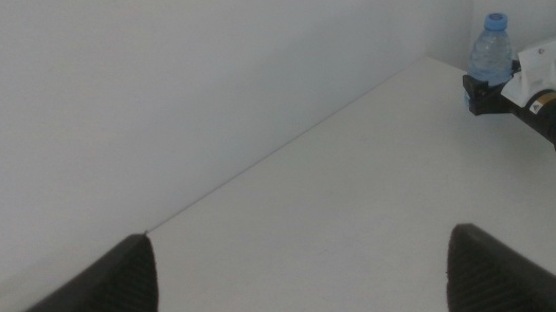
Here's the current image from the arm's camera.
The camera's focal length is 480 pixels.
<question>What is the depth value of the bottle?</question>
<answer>Close to 73.7 centimeters.</answer>
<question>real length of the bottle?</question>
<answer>Around 11.2 centimeters, longest side.</answer>
